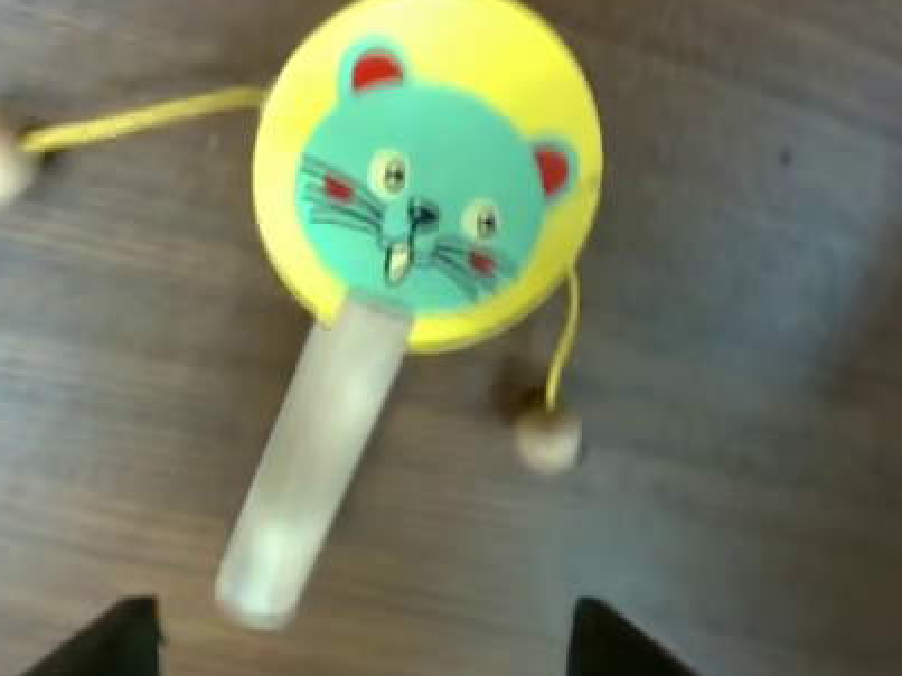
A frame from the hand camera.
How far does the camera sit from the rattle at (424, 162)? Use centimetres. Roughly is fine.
10 centimetres
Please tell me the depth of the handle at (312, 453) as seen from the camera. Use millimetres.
113 millimetres
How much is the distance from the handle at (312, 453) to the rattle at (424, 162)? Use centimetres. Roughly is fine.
5 centimetres
